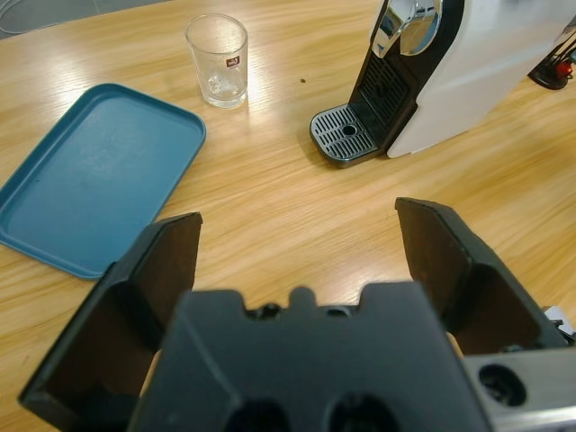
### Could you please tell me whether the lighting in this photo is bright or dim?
The lighting is bright, with some glare reflecting off the tabletop.

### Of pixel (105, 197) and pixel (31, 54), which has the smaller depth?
It looks like pixel (105, 197) is nearer.

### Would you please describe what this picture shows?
The picture shows a wooden table holding a blue tray, a clear glass and what looks like a black and white coffee machine, with a dark two-fingered gripper in the foreground.

